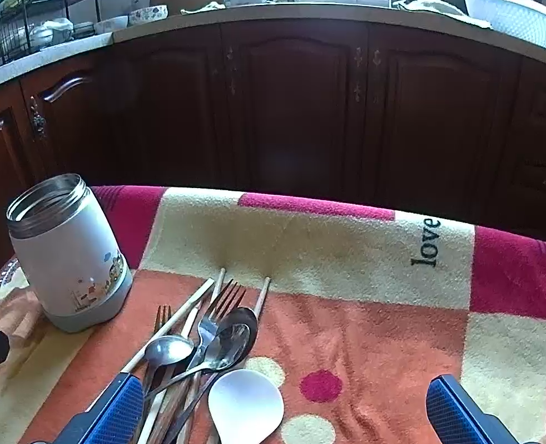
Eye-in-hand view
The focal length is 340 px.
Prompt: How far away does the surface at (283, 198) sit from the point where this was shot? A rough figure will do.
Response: about 36 centimetres

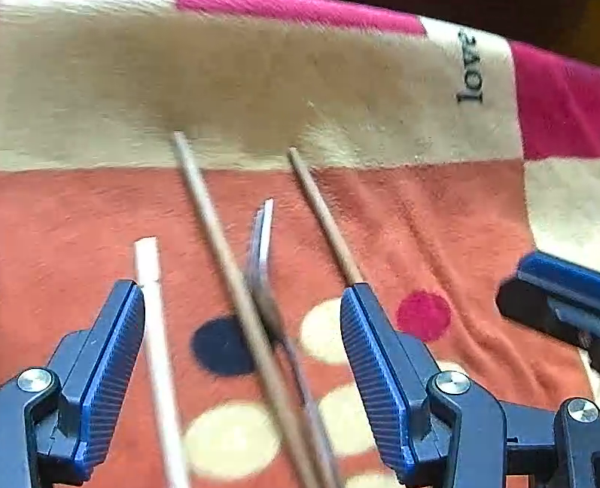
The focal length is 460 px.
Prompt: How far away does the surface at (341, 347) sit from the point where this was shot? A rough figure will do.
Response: about 21 centimetres

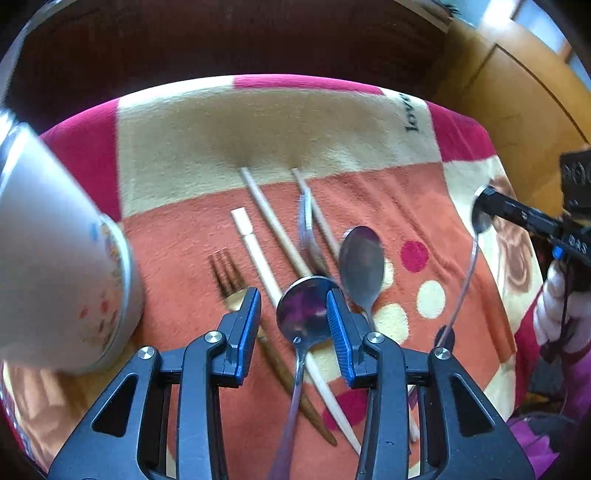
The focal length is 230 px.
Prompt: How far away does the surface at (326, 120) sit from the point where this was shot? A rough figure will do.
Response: about 18 centimetres

